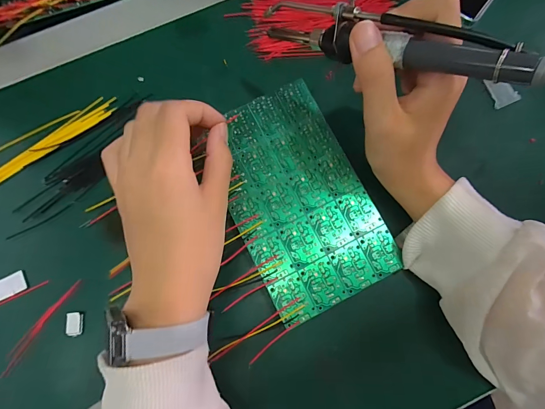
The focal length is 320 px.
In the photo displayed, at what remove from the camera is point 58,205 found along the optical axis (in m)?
0.281

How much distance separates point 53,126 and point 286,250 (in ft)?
0.749

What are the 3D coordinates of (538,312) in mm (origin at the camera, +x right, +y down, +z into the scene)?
(158, 64, 172)

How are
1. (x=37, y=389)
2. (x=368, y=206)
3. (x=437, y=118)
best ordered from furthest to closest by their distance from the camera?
(x=37, y=389) → (x=368, y=206) → (x=437, y=118)

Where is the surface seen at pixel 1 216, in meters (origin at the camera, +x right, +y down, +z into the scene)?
(-0.218, 0.009, 0.281)

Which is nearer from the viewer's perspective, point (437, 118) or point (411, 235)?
point (437, 118)

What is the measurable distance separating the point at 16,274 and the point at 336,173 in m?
0.265

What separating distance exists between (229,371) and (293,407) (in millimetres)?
54

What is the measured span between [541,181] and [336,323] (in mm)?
209

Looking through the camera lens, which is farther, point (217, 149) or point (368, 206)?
point (368, 206)

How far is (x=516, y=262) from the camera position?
174mm

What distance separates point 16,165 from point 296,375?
286mm

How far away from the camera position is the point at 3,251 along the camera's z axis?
27.5 centimetres

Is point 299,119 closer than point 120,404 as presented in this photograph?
No

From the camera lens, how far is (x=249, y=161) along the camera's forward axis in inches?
10.11

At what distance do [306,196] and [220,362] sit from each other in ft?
0.448

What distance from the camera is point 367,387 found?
22.7 cm

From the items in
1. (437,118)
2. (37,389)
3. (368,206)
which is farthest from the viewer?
(37,389)

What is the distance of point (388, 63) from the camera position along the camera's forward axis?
16.4 cm

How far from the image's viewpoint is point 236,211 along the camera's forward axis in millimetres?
250

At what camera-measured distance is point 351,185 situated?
246mm

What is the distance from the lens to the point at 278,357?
23.7 cm

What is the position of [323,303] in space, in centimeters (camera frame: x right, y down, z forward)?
(3.9, 7.3, 22.9)
